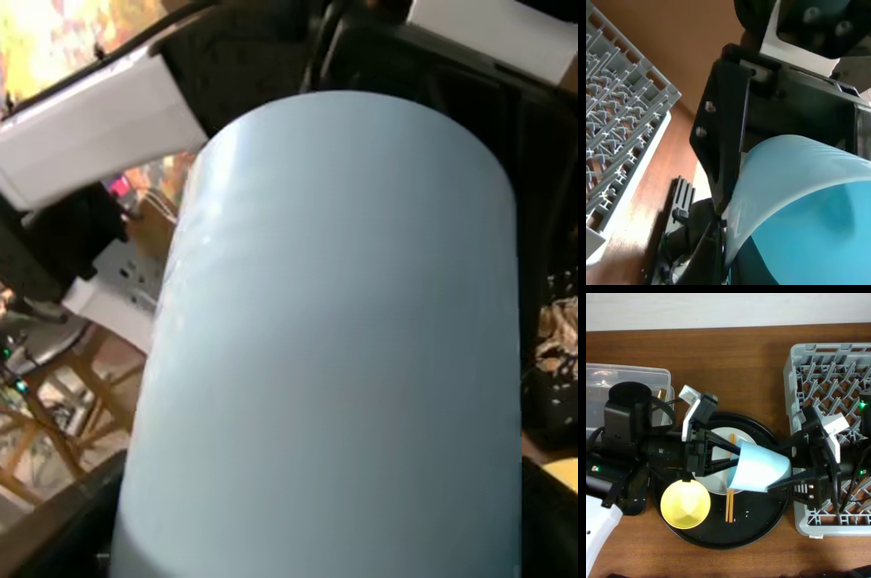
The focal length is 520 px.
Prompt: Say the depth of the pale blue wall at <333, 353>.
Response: 6.9 cm.

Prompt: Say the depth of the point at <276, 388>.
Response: 6.8 cm.

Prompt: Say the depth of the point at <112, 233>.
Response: 43.4 cm.

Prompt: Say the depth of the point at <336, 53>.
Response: 14.1 cm.

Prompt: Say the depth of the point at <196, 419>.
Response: 7.0 cm.

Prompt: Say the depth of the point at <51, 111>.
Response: 31.3 cm.

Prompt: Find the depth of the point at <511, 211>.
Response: 10.0 cm.

